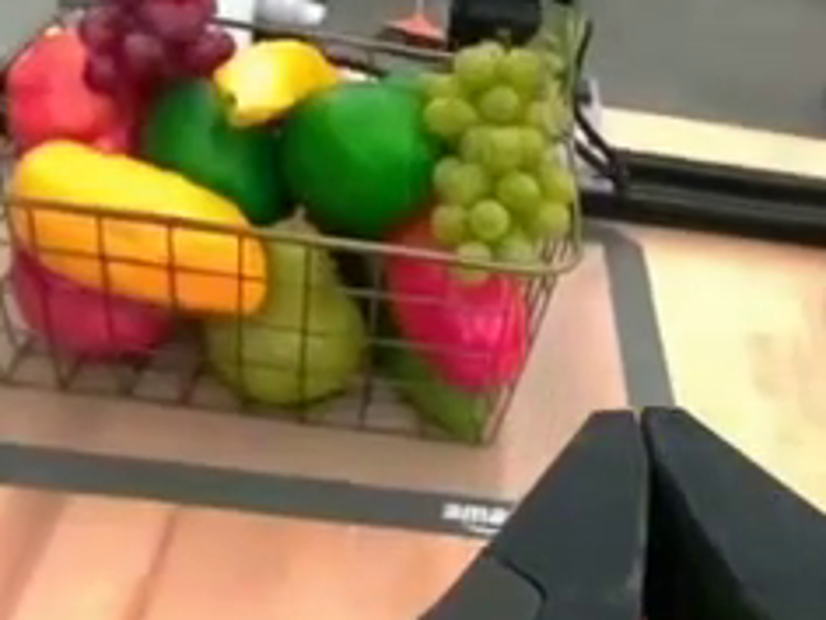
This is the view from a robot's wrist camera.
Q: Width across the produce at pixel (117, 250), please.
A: 5.6 cm
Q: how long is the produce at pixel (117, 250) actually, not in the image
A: 10.5 cm
